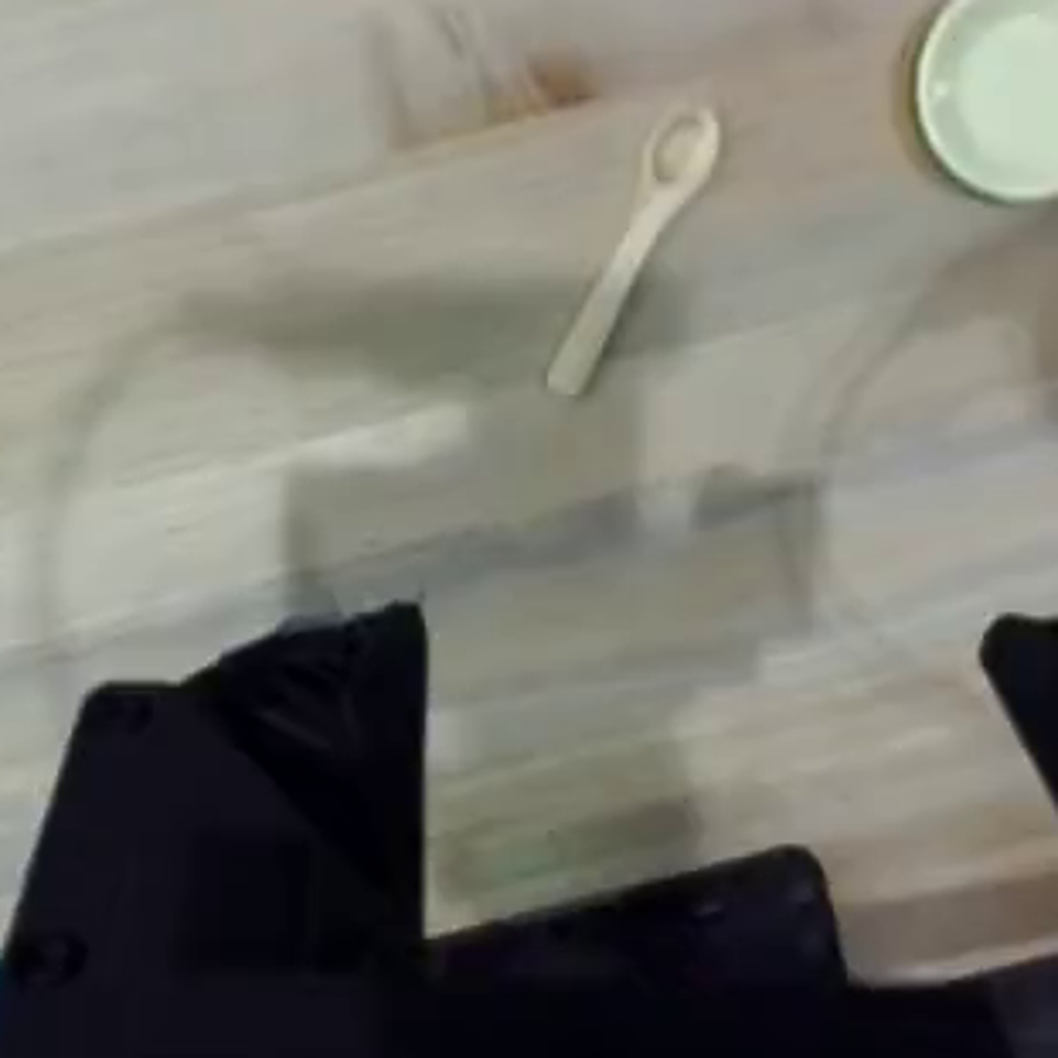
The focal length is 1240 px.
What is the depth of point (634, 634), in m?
0.465
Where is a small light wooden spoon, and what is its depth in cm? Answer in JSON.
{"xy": [685, 141], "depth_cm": 44.1}
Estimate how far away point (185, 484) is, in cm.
45.3
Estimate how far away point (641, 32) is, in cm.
43.7
